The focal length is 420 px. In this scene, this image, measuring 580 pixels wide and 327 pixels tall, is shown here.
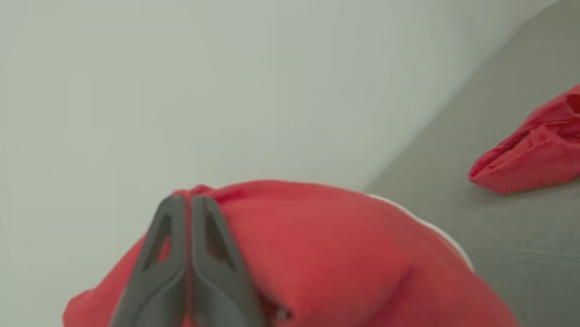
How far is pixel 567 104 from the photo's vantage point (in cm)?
47.6

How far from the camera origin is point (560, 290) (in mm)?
457

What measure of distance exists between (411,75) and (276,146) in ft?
1.242

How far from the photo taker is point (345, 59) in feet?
2.486

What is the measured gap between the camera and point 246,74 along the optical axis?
612 millimetres

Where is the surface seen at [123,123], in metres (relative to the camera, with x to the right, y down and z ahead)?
(-0.202, -0.049, 0.482)

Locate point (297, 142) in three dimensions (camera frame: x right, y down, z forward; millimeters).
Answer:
(10, -33, 677)

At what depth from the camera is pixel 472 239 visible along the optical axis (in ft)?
1.701

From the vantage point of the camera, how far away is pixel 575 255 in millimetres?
450

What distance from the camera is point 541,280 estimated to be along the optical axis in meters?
0.467

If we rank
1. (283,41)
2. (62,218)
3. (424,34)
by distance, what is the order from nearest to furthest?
1. (62,218)
2. (283,41)
3. (424,34)

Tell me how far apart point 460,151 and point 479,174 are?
13.6 cm

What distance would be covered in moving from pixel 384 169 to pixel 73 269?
56.6cm

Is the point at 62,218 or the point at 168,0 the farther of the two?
the point at 168,0

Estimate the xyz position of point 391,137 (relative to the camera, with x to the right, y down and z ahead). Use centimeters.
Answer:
(18.5, -4.9, 83.7)

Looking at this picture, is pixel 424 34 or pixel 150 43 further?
pixel 424 34

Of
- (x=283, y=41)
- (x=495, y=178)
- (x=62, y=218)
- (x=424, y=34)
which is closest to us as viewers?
(x=62, y=218)

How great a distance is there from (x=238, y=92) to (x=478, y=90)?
0.500 meters

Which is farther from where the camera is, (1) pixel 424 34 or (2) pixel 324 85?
(1) pixel 424 34

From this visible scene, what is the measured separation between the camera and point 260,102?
630mm

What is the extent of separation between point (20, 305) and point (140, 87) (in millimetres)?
287

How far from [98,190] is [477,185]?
1.440 ft

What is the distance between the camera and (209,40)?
1.858ft
